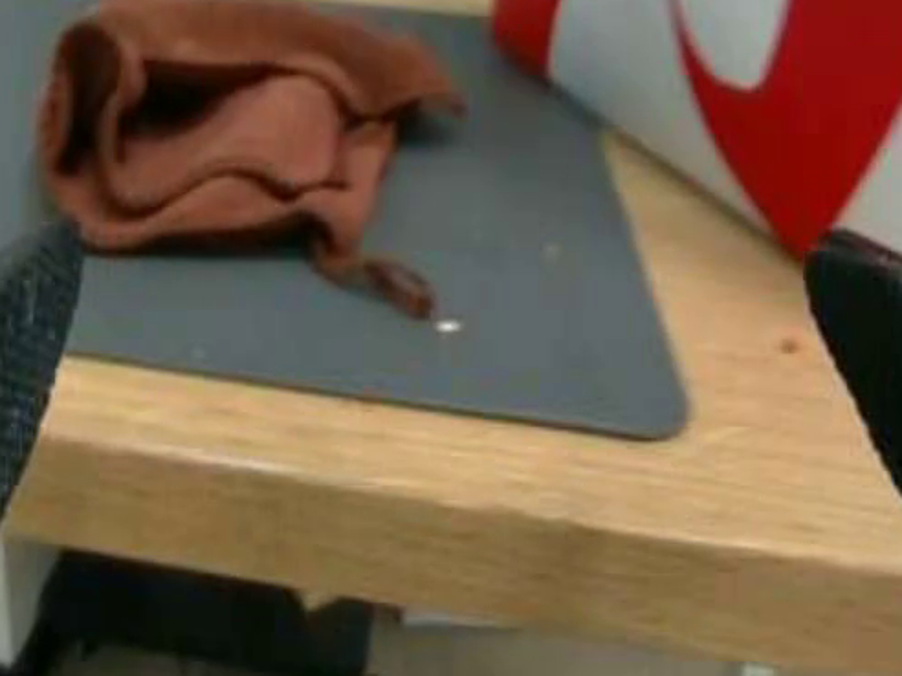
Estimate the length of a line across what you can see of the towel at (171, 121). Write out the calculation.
Real size ≈ 12.1 cm
Opposite edges: (44, 96), (389, 166)
Size in pixels = √((389 - 44)² + (166 - 96)²) = 352 px
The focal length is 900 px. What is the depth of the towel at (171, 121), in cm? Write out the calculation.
Distance from the camera = focal length × real size / size in pixels = 900 × 12.1 / 352 = 30.9 cm
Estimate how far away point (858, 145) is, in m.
0.30
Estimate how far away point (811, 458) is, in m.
0.23
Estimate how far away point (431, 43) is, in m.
0.53
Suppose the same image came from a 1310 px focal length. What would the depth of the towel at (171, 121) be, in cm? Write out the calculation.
Distance from the camera = focal length × real size / size in pixels = 1310 × 12.1 / 352 = 45.0 cm
